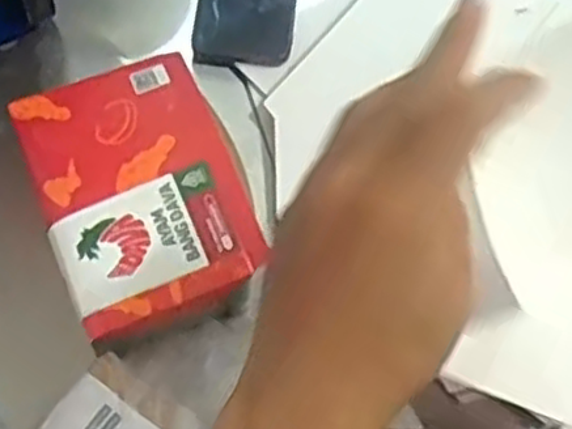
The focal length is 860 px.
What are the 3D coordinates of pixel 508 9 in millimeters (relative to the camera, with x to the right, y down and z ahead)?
(180, -166, 700)

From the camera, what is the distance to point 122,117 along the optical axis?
568 mm

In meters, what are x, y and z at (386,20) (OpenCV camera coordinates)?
(0.080, -0.155, 0.687)

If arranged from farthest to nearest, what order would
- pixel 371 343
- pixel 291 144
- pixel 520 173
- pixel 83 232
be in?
pixel 291 144
pixel 83 232
pixel 520 173
pixel 371 343

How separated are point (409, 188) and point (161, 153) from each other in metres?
0.28

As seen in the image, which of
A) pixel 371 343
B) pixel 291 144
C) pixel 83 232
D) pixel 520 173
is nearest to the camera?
pixel 371 343

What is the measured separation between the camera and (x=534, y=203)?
49.4cm

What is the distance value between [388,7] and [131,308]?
1.073 feet

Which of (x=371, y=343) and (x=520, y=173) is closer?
(x=371, y=343)

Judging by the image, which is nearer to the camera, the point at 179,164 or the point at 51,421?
the point at 51,421

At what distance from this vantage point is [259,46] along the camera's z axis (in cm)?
66.8

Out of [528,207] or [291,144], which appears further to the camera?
[291,144]

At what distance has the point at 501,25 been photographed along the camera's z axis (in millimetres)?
702

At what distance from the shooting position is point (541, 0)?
2.272ft

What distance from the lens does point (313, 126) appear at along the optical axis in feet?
2.08

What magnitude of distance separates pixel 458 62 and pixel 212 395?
0.29 metres

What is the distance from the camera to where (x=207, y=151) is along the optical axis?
21.97 inches

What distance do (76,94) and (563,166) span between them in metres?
0.32

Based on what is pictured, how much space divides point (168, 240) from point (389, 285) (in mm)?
256

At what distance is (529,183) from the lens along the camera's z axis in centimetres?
49.0

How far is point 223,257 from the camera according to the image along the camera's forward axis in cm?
54.3

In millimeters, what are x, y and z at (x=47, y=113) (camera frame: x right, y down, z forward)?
(-159, -68, 569)

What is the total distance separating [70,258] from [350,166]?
0.28 metres
